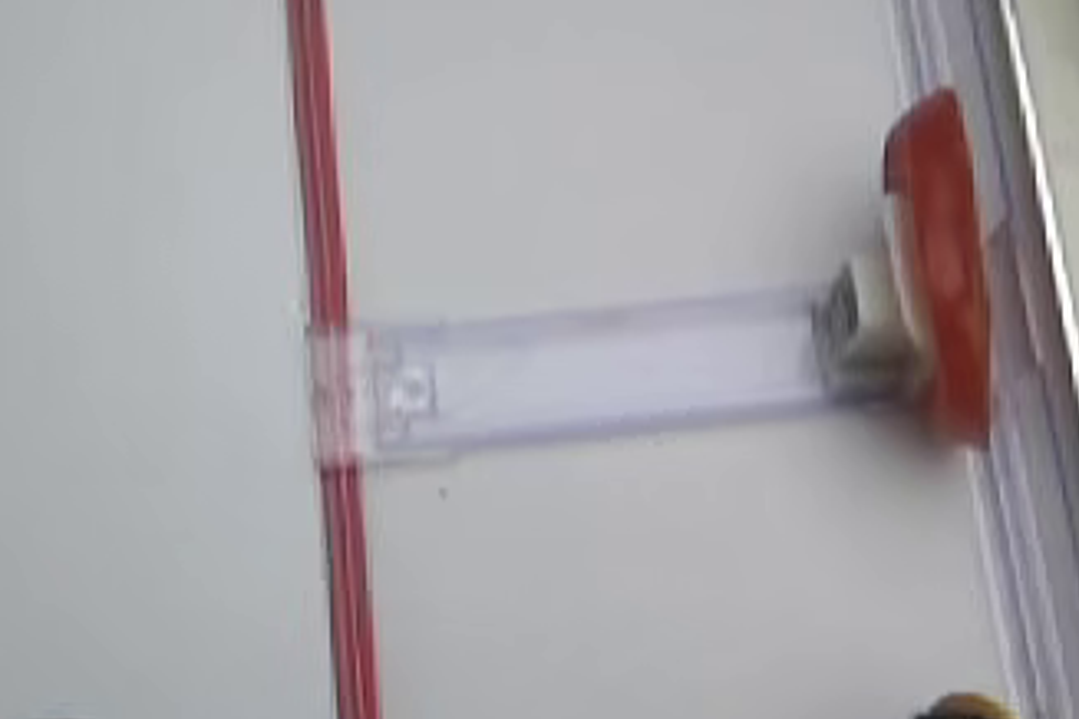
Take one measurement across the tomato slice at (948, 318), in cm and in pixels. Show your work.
True size: about 8.0 cm
Edge pixels: (919, 103), (965, 443)
Size in pixels = sqrt((965 - 919)^2 + (443 - 103)^2) = 343 px
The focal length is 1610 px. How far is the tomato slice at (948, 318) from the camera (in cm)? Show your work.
Distance from the camera = focal length * true size / size in pixels = 1610 * 8.0 / 343 = 37.6 cm
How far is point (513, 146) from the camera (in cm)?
43.7
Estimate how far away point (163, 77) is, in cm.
44.7
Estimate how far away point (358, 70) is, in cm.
44.4
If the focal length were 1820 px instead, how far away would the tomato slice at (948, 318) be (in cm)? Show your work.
Distance from the camera = focal length * true size / size in pixels = 1820 * 8.0 / 343 = 42.4 cm
